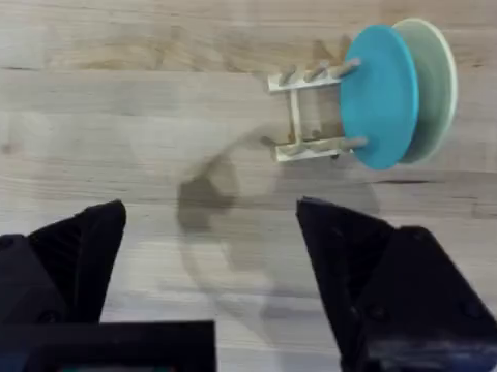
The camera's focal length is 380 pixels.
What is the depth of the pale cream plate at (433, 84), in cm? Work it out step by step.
Real size ≈ 9.6 cm
Edge pixels: (423, 20), (430, 154)
Apparent size = √((430 − 423)² + (154 − 20)²) = 134 px
Depth = focal length × real size ÷ apparent size = 380 × 9.6 ÷ 134 = 27.2 cm
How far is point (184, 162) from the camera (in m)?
0.387
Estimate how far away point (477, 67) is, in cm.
36.3
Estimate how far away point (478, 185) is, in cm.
36.7
